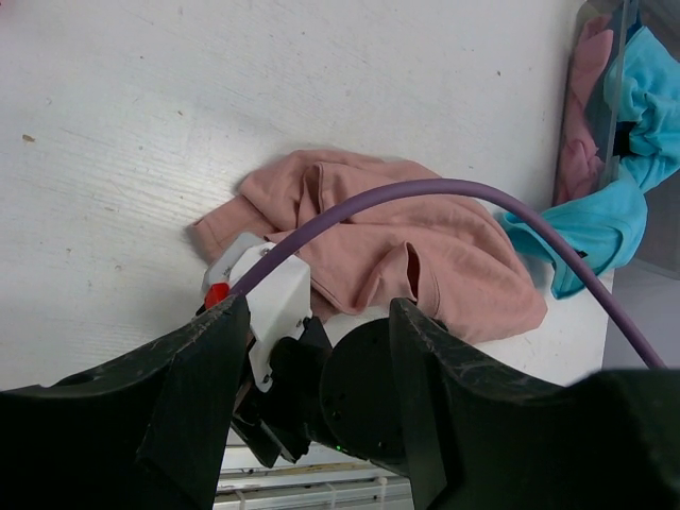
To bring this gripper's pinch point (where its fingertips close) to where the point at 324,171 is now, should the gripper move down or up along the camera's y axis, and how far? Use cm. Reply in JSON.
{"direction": "up", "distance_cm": 9.0}

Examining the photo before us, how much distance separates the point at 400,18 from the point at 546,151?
30.6cm

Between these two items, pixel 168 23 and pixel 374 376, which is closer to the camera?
pixel 374 376

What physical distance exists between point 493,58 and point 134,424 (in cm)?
60.3

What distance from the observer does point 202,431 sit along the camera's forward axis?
102 millimetres

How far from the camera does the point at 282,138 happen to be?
0.382 m

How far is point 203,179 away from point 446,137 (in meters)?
0.297

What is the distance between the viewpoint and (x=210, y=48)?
34.5cm

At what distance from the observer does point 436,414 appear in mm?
81

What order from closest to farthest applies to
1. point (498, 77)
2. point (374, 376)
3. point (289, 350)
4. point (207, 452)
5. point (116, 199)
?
point (207, 452) → point (374, 376) → point (289, 350) → point (116, 199) → point (498, 77)

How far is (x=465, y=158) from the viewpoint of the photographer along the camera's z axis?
51.5cm

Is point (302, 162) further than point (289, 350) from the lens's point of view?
Yes

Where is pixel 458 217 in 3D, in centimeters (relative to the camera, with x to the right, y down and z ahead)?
(13.8, -4.6, 45.5)

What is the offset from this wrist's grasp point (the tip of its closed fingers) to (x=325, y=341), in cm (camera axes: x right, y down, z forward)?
(0.1, 3.8, 12.9)

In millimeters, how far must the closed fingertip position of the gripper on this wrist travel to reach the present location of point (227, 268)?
83

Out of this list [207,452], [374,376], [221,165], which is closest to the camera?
[207,452]

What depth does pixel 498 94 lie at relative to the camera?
1.792 feet

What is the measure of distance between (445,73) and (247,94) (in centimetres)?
25.8

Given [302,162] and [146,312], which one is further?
[302,162]

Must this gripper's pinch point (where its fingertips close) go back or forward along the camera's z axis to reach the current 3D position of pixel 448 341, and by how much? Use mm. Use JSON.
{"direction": "back", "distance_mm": 49}

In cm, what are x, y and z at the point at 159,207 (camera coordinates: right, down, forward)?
(-13.6, -4.1, 32.8)

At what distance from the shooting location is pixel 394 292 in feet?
1.246

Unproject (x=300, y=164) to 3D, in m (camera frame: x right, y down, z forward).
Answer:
(-0.028, -0.082, 0.363)

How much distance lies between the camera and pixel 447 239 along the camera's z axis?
0.434 meters

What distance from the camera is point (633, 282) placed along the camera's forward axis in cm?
74.2

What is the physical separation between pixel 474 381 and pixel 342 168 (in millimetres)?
300
